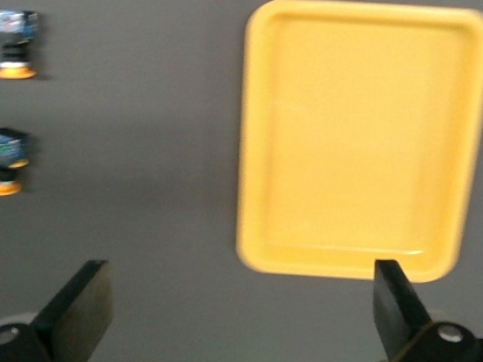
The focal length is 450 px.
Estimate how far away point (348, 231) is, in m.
0.575
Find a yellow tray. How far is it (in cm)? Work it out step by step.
Pixel: (365, 101)
Opposite edges: (356, 278), (373, 3)
Size in pixels = sqrt((373 - 356)**2 + (278 - 3)**2) = 276 px
Physical size ~ 33.7 cm
Distance from the camera = focal length * physical size / size in pixels = 450 * 33.7 / 276 = 54.9 cm
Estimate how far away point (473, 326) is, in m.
0.604
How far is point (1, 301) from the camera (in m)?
0.628
